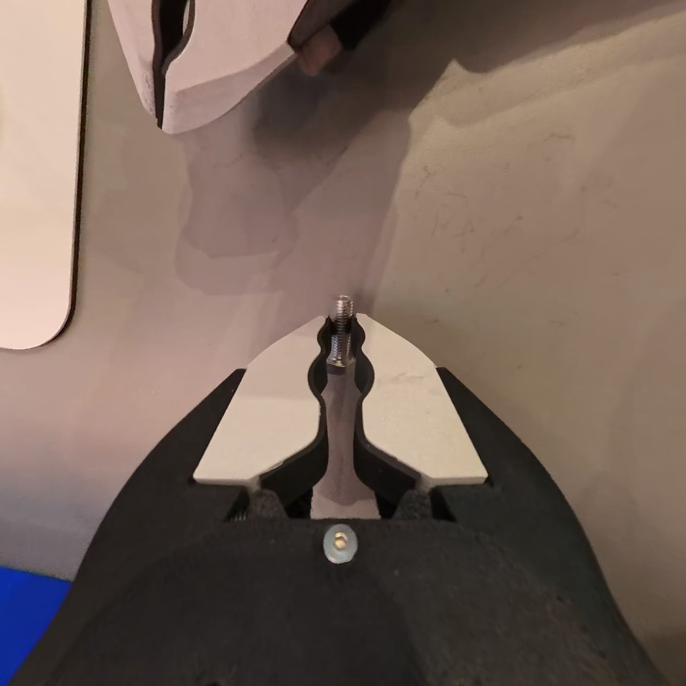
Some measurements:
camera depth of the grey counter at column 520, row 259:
5.9in
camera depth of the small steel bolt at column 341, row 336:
5.3in
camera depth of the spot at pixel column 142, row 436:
6.4in
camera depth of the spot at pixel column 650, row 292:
6.0in
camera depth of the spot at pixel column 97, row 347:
6.2in
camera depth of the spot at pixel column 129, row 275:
6.1in
